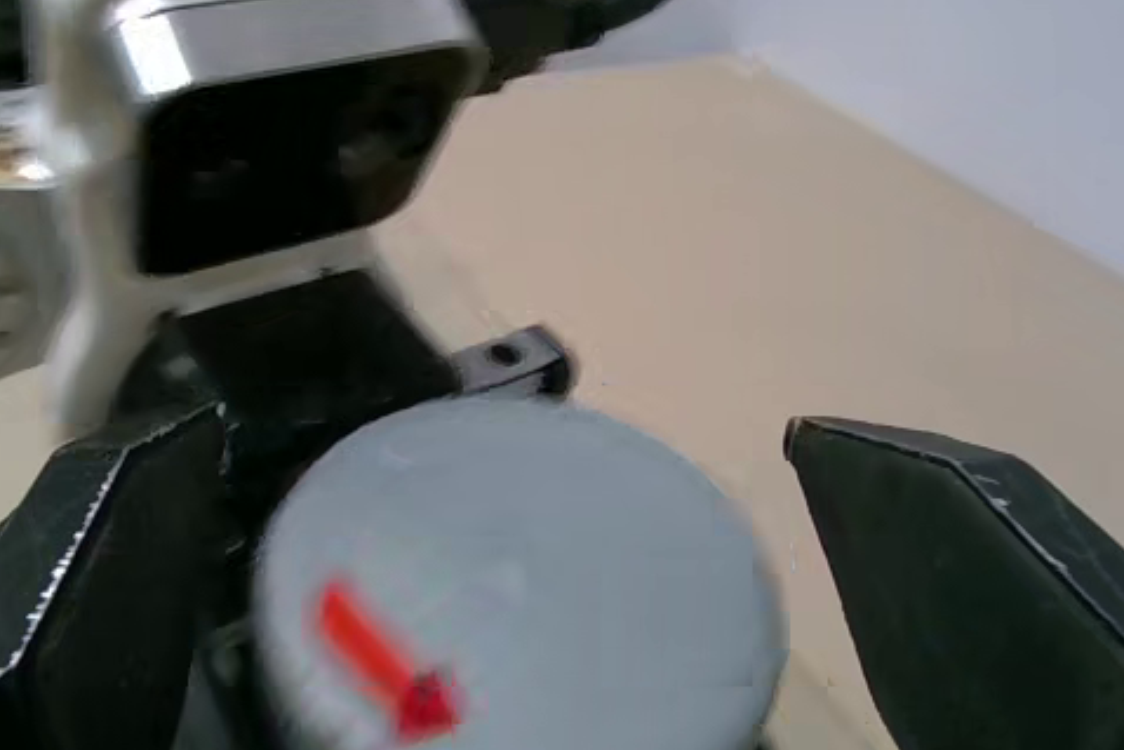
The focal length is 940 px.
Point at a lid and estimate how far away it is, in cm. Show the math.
Location: (511, 596)
Edge pixels: (265, 534), (765, 720)
Size in the image = sqrt((765 - 265)^2 + (720 - 534)^2) = 533 px
Physical size ≈ 4.8 cm
Distance from the camera = focal length * physical size / size in the image = 940 * 4.8 / 533 = 8.5 cm
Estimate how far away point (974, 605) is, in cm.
7.2
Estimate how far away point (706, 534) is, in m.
0.09
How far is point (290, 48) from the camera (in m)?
0.10
